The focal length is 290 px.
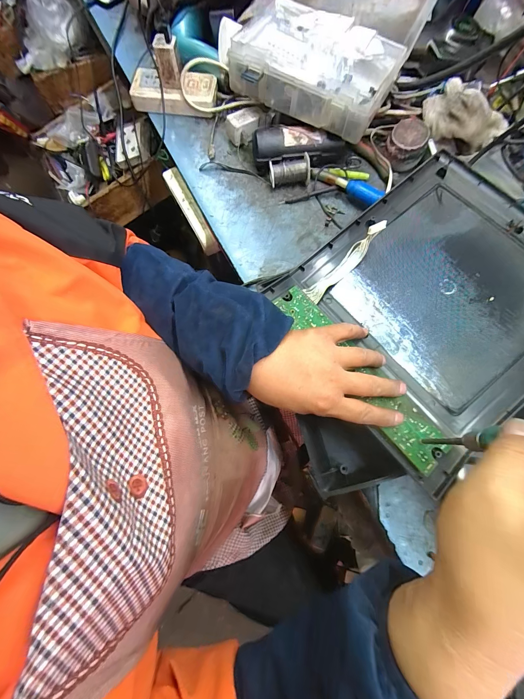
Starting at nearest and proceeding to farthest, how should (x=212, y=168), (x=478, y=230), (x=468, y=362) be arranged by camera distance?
(x=468, y=362), (x=478, y=230), (x=212, y=168)

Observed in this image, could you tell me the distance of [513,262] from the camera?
14.59 inches

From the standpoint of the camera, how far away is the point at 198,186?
487 millimetres

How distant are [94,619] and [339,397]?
0.236m

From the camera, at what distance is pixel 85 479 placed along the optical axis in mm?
166

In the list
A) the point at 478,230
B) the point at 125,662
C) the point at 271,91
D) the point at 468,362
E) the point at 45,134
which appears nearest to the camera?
the point at 125,662

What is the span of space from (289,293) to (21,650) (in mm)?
350

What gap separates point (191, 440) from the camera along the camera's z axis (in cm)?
28.5

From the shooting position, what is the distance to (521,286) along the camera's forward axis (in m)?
0.363

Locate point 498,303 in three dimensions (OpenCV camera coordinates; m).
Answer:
(0.295, -0.057, 0.357)

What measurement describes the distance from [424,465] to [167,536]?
25.5 centimetres

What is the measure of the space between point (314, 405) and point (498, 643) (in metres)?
0.177

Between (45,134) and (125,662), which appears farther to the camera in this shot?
(45,134)

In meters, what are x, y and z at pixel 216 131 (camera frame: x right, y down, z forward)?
(-0.084, -0.401, 0.525)

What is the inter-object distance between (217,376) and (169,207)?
57.4 centimetres

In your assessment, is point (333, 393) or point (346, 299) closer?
point (333, 393)

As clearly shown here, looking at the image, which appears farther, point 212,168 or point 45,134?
point 45,134

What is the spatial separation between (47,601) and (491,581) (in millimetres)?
223

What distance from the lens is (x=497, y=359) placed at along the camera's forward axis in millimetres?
340

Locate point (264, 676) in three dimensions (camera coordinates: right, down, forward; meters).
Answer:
(0.002, 0.244, 0.213)

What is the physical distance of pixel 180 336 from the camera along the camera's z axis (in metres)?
0.305

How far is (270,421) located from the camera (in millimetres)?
561

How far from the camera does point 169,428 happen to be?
26.1 centimetres
